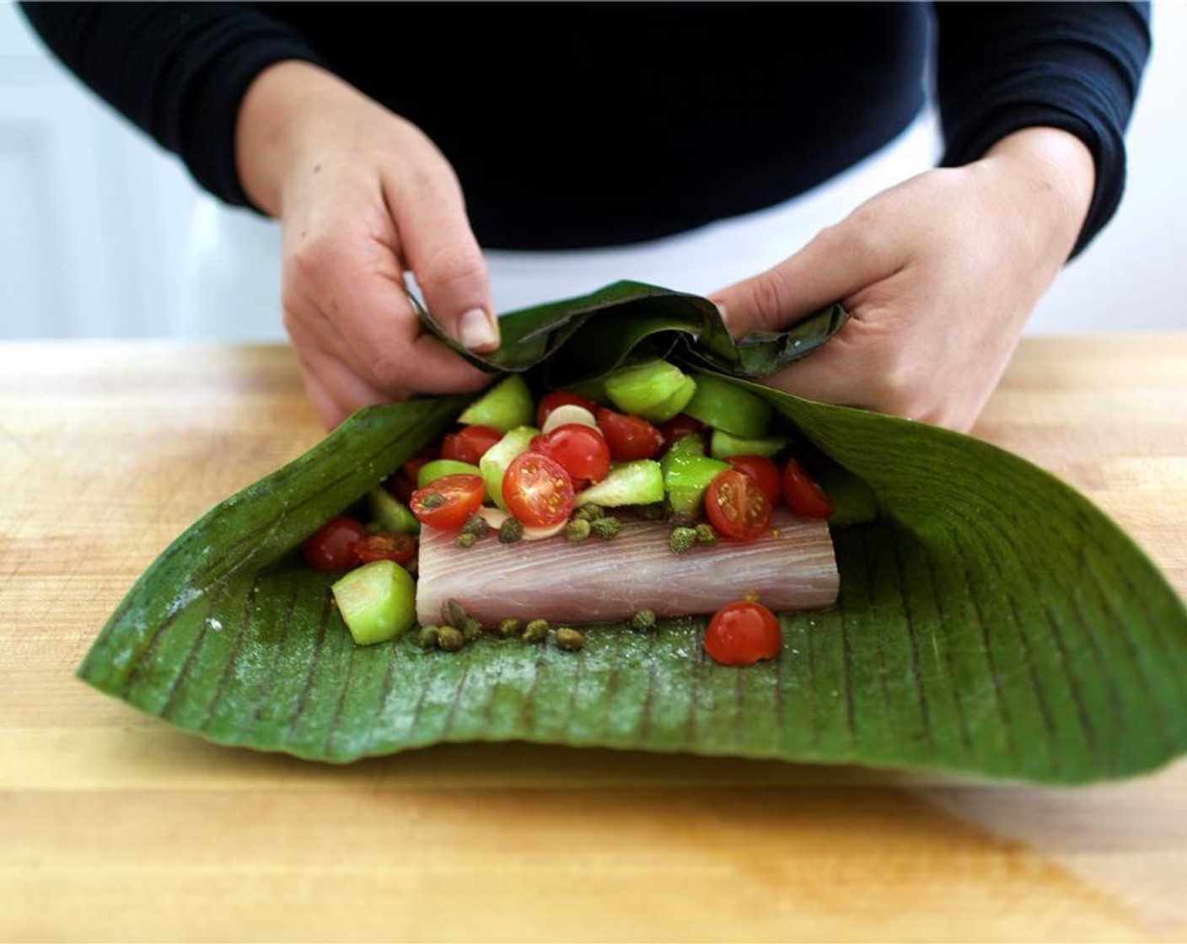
Question: Give an estimate of the overall length of the raw fish fillet at 627,574. Give it in millimeters. Answer in a sentence.
Answer: The physical length of the raw fish fillet at 627,574 comes to roughly 135 millimetres.

Question: What's the red cherry tomato at 743,635's width (millimeters)? Answer in a sentence.
Answer: The width across the red cherry tomato at 743,635 works out to 24 millimetres.

Question: Estimate the physical length of the diced green vegetable at 627,485 from the picture. Give it in millimeters. Answer in a sentence.
Answer: In real life, the diced green vegetable at 627,485 is about 30 millimetres long.

